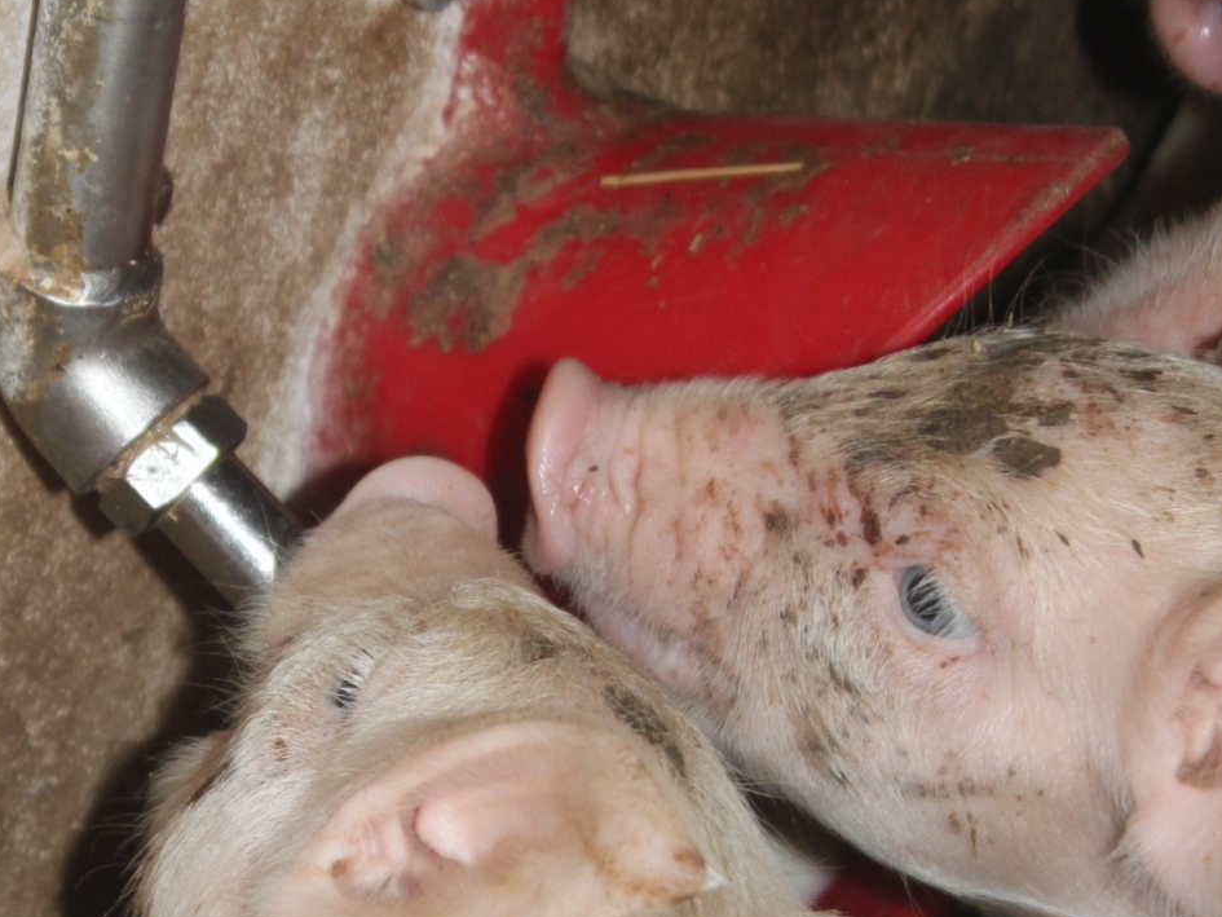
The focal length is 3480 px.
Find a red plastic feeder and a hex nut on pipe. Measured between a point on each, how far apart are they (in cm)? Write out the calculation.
Red plastic feeder: pixel (657, 259), depth ≈ 52.5 cm
Hex nut on pipe: pixel (168, 462), depth ≈ 47.8 cm
Difference across the image ≈ 7.8 cm
Depth difference = 52.5 - 47.8 = 4.7 cm
Distance = sqrt(difference across the image^2 + depth difference^2) = sqrt(7.8^2 + 4.7^2) = 9.1 cm
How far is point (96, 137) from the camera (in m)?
0.450
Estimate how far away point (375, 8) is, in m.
0.529
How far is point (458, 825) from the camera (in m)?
0.432
